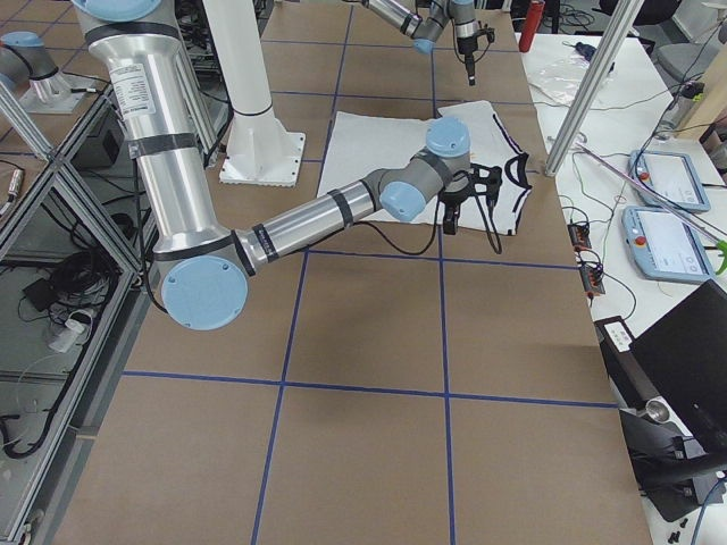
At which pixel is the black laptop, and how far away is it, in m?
(682, 354), 0.878 m
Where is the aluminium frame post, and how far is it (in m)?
(626, 18), 1.012 m
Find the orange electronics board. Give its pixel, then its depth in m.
(581, 237), 1.380 m
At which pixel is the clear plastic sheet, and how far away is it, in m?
(560, 82), 1.958 m
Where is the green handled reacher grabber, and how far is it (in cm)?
(723, 244), 128.9 cm
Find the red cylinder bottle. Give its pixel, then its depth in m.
(534, 17), 1.975 m
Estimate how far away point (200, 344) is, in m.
1.084
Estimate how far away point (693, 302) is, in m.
0.822
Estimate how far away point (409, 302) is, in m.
1.152
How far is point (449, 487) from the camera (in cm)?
89.3
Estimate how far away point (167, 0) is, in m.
0.558
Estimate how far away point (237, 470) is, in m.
0.911
